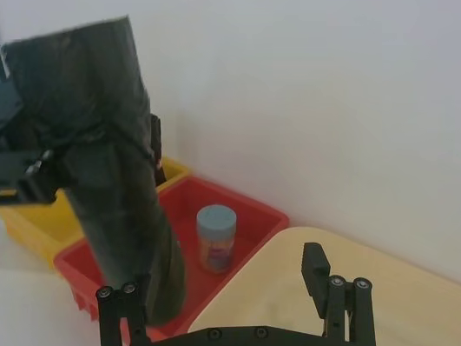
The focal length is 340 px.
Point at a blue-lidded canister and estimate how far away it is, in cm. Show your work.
Location: (216, 220)
Endpoints: (217, 205), (217, 272)
Size in pixels = 272 − 205 = 67 px
Physical size ≈ 8.6 cm
Depth = focal length × physical size ÷ size in pixels = 340 × 8.6 ÷ 67 = 43.6 cm
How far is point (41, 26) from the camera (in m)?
0.646
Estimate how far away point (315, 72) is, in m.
0.364
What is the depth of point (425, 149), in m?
0.326
